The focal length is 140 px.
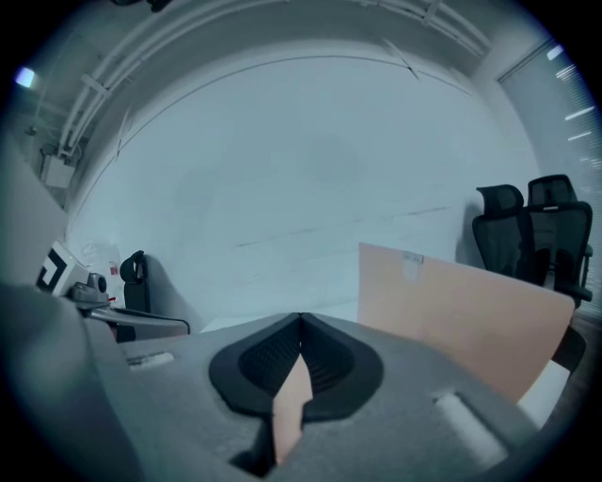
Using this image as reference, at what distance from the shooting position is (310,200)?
1.726ft

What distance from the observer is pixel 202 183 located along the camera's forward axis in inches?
21.11

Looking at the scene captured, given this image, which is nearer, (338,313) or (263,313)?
(338,313)

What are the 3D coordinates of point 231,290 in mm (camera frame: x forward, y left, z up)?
(546, 299, -215)

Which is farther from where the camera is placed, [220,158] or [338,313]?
[220,158]

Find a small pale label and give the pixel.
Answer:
[412, 265]

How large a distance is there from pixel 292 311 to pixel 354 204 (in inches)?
19.26

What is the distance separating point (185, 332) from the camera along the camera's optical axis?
560 mm

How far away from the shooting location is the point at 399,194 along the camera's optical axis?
1.679 ft

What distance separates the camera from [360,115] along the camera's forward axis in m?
0.505

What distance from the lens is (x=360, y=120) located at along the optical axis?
50.6 cm

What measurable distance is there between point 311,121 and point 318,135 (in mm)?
79

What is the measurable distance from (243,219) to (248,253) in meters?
0.137

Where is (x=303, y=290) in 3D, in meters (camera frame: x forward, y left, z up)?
(0.536, -0.003, -0.198)

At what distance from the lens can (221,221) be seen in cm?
53.9

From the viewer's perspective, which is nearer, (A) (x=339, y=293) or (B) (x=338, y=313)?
(B) (x=338, y=313)

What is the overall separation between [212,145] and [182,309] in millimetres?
829

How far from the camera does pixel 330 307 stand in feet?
1.715
